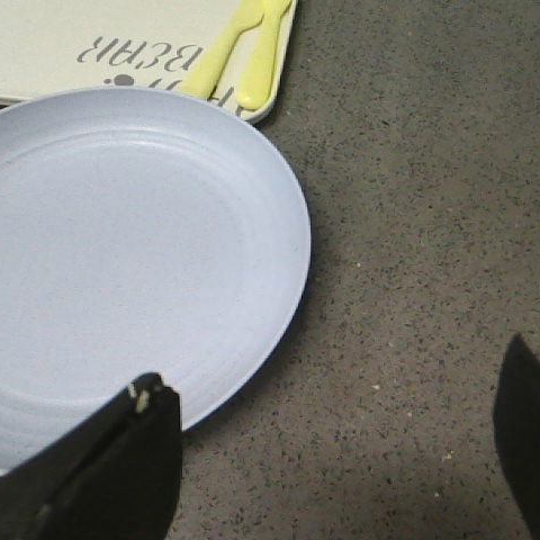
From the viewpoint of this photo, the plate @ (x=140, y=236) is 12 inches away.
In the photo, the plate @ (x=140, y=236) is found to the left of the gripper.
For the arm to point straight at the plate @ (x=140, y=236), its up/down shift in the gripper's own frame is 1 inch down.
